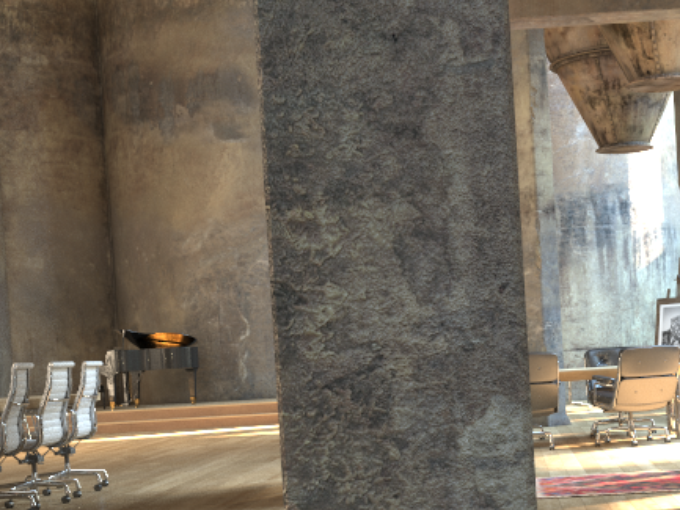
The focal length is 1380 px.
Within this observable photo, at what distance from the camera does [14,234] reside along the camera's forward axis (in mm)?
24775

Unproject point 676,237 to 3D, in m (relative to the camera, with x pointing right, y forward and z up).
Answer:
(5.95, 24.20, 0.32)

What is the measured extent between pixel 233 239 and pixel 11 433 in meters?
14.6

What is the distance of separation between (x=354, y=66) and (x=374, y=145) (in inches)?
5.6

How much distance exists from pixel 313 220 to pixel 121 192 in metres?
23.1

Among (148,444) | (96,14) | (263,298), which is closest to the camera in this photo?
(148,444)

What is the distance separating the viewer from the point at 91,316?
25478 millimetres

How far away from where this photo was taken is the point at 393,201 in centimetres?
244

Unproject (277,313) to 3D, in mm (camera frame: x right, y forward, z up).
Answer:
(-109, 2450, -104)

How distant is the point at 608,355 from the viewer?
554 inches

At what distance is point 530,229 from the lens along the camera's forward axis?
16.2 m

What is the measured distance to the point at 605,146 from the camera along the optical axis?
63.2 feet

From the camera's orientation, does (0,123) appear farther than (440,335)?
Yes

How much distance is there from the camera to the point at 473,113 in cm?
243

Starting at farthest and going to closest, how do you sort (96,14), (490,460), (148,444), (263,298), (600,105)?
1. (96,14)
2. (263,298)
3. (600,105)
4. (148,444)
5. (490,460)

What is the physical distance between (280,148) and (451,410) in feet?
1.80

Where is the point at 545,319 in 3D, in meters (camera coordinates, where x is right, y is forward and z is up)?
(2.40, 15.99, -0.75)

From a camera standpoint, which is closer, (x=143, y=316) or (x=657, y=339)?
(x=657, y=339)

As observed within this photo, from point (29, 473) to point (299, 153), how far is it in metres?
11.7

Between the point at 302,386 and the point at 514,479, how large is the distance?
0.41 m

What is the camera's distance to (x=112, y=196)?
25.7 metres

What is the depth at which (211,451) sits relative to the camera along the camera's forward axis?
600 inches

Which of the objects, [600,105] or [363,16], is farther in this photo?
[600,105]
